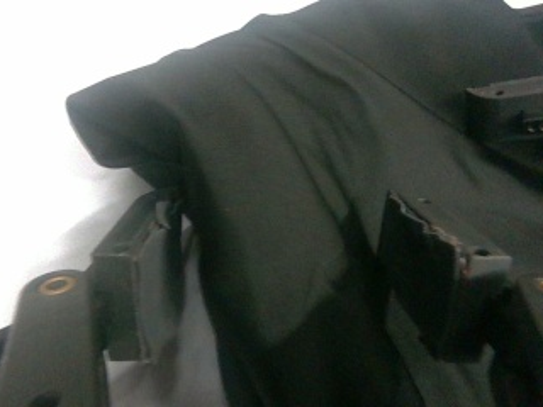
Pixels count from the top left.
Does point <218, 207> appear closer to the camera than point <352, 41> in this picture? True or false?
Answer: True.
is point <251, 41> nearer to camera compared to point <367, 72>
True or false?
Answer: True.
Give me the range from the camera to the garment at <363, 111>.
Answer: Around 6 inches.
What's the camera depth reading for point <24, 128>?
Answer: Around 4 inches.
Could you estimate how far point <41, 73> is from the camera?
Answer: Around 5 inches.
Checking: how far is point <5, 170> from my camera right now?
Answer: Around 4 inches.
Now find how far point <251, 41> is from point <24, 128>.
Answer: Around 3 inches.
